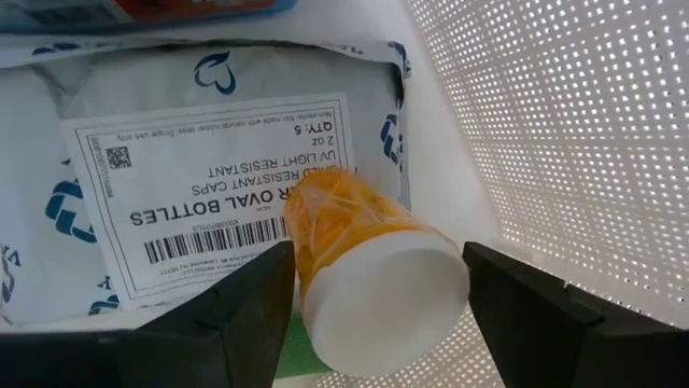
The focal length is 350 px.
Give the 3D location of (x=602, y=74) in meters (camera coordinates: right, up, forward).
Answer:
(0.087, 0.041, 0.120)

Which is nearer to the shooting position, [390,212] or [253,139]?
[390,212]

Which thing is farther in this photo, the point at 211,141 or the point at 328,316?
the point at 211,141

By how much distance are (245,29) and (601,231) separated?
19.0 centimetres

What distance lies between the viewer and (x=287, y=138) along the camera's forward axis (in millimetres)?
137

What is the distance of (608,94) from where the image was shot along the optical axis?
0.399ft

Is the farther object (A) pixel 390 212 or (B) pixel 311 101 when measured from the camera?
(B) pixel 311 101

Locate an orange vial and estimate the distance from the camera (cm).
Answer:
(361,253), 8.4 cm

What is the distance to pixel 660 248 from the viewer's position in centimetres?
13.5

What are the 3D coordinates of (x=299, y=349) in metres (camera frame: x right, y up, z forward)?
(-0.024, -0.072, 0.160)

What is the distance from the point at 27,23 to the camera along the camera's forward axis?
0.403 feet

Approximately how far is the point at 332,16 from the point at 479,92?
0.085 metres

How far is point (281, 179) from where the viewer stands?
0.459 ft

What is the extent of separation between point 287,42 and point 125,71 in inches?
2.24

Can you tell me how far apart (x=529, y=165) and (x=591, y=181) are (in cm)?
3.1

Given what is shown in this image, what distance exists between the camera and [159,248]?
5.27 inches

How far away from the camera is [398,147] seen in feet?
0.519

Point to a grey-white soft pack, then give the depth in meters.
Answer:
(184, 171), 0.129 meters

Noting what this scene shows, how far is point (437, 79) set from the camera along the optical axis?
0.645ft
